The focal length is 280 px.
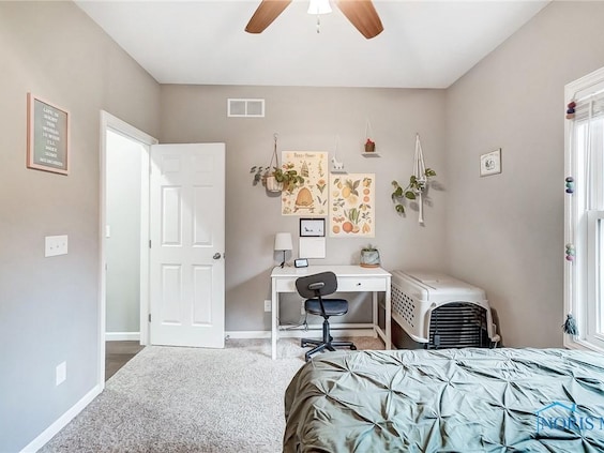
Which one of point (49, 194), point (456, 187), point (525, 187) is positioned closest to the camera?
point (49, 194)

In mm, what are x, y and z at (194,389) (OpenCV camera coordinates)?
(-803, 1219, 2136)

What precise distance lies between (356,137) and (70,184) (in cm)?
250

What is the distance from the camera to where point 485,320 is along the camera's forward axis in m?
2.27

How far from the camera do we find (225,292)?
302 centimetres

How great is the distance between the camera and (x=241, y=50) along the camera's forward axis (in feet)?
7.81

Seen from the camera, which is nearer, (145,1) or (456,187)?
(145,1)

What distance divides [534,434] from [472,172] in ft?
7.71

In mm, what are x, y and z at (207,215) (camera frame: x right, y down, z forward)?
(-924, -106, 2791)

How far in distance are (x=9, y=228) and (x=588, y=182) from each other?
314cm

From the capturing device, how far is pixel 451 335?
2.31 m

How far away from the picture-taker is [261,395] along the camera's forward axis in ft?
6.72

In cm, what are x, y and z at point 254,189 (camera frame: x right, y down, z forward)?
(-50, -40, 303)

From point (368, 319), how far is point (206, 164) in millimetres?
2360

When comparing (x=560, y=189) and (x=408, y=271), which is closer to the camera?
(x=560, y=189)

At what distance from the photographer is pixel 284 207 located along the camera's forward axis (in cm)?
303

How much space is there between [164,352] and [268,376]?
3.60 feet

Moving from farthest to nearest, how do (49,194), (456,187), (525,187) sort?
(456,187), (525,187), (49,194)

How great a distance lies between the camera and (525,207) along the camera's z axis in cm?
200

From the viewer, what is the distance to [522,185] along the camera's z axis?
203cm

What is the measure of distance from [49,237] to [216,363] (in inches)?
62.2

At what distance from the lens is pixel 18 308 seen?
59.5 inches

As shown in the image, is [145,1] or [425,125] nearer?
[145,1]
